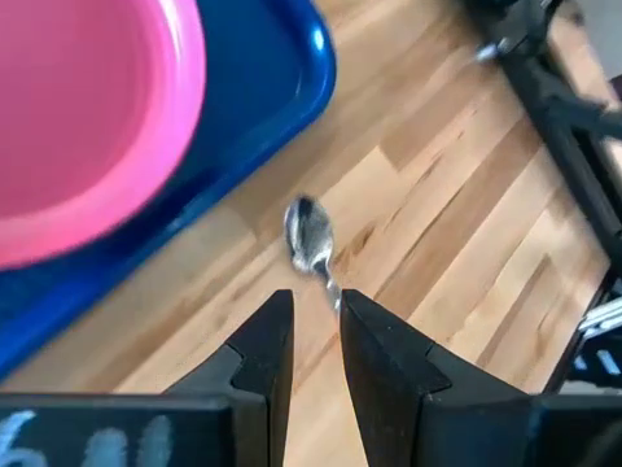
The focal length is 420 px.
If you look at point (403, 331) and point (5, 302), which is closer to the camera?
point (403, 331)

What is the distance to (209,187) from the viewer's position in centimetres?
27.4

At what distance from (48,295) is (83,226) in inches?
1.97

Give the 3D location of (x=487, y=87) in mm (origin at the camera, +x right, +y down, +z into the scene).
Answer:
(189, -156, 463)

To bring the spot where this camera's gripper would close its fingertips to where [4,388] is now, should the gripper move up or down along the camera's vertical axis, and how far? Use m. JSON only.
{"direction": "down", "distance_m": 0.067}

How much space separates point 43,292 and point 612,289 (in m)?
0.619

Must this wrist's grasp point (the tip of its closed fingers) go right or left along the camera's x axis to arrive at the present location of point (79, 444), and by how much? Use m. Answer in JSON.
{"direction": "left", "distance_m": 0.023}

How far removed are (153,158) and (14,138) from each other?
7.7cm

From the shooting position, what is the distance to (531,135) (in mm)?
493

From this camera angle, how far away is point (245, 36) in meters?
0.320

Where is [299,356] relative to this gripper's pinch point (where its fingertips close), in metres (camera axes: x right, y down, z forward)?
(-0.011, 0.073, 0.207)

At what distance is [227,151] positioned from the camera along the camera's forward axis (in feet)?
0.991

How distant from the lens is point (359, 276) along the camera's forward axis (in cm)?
35.2

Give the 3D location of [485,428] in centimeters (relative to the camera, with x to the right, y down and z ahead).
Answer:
(1.9, 2.1, 4.6)

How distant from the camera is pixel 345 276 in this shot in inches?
13.58

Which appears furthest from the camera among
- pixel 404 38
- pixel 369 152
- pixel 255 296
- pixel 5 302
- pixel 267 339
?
pixel 404 38

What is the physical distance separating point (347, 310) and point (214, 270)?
208mm

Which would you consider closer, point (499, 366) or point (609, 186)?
point (499, 366)

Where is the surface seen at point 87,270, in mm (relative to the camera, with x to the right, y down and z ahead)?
(-134, 22, 241)

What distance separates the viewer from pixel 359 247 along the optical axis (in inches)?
13.97

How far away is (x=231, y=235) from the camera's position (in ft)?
0.979

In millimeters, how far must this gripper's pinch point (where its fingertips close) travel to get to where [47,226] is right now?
185

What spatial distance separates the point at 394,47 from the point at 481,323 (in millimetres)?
278

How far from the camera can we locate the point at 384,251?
36.8cm

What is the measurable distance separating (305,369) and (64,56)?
0.266 meters

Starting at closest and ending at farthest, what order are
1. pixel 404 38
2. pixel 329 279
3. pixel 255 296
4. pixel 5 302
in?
pixel 5 302 < pixel 255 296 < pixel 329 279 < pixel 404 38
